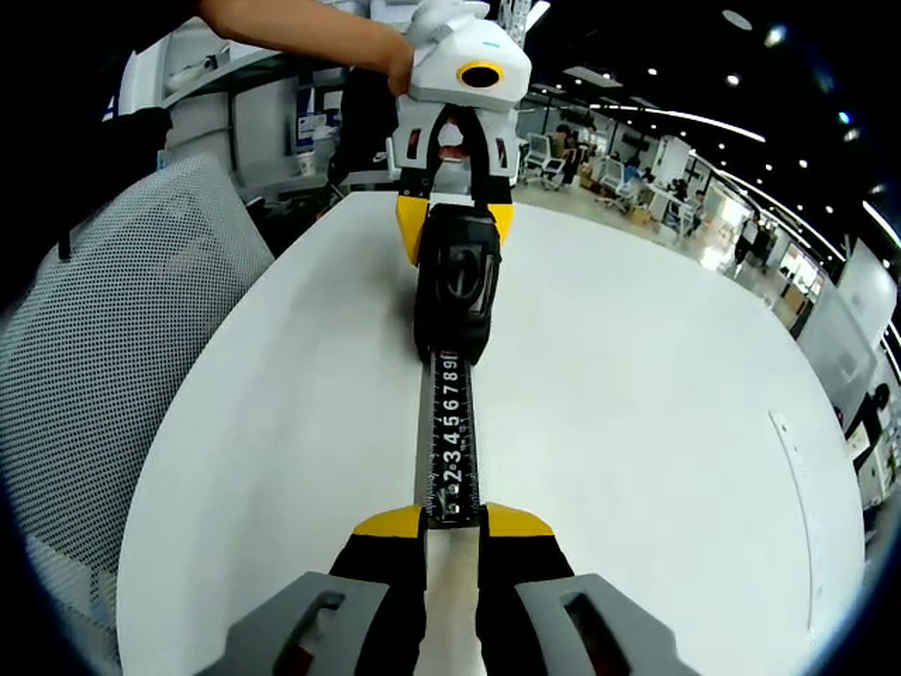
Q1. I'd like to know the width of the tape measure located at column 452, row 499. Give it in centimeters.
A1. The tape measure located at column 452, row 499: about 2.1 cm.

